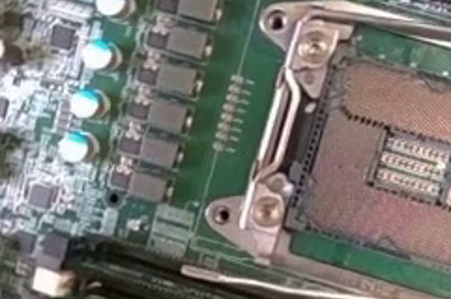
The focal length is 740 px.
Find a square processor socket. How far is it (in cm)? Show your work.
Position in the image: (416, 157)
Endpoints: (391, 253), (437, 77)
Span in the image = √((437 - 391)² + (253 - 77)²) = 182 px
Physical span ≈ 4.9 cm
Depth = focal length · physical span / span in the image = 740 · 4.9 / 182 = 19.9 cm
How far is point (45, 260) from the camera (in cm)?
21.4
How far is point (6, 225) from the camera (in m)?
0.218
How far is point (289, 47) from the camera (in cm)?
20.1
